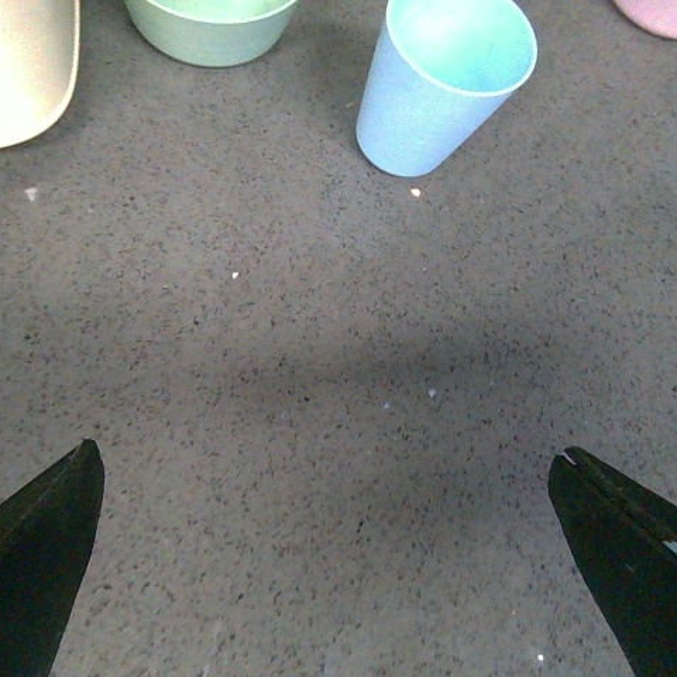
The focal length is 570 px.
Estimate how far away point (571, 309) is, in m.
0.327
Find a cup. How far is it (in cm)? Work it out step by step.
Location: (452, 57)
Endpoints: (370, 66), (504, 101)
Apparent size = √((504 − 370)² + (101 − 66)²) = 138 px
True size ≈ 6.9 cm
Depth = focal length × true size / apparent size = 570 × 6.9 / 138 = 28.5 cm
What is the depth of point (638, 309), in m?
0.335
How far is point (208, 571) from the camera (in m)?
0.248
